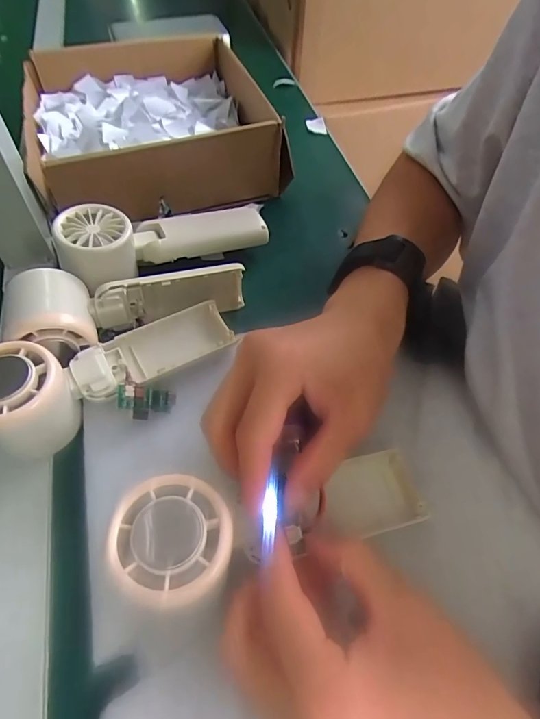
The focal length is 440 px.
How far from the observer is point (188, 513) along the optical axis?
0.200 metres

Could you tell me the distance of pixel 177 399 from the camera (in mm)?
284

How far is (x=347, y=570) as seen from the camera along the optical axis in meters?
0.185

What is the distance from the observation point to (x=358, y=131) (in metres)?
0.708

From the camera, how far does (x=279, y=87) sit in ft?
1.843

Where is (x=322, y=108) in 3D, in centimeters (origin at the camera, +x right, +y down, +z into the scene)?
(8.0, -38.4, 66.6)

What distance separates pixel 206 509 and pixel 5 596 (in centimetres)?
12.9

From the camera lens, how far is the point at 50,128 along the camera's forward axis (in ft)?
1.298

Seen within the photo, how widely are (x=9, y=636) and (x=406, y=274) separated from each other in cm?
30.1

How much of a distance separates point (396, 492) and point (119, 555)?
15.7cm

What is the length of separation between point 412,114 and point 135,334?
0.651 metres

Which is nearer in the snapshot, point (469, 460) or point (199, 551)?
point (199, 551)

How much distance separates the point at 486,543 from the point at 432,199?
23.3 cm

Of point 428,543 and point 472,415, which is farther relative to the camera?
point 472,415

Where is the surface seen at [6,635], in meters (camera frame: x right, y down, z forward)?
(-0.134, 0.141, 0.222)

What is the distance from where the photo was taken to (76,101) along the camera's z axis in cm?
42.4

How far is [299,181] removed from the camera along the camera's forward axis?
1.425 ft

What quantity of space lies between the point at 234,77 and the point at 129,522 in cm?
47.7

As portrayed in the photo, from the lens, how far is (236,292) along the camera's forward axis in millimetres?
332

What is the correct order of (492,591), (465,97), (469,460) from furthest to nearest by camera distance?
1. (465,97)
2. (469,460)
3. (492,591)

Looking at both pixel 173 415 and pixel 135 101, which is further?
pixel 135 101

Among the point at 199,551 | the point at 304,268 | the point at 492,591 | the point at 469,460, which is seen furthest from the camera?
the point at 304,268

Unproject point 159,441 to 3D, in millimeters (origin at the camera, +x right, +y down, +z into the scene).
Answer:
(-71, 52, 278)
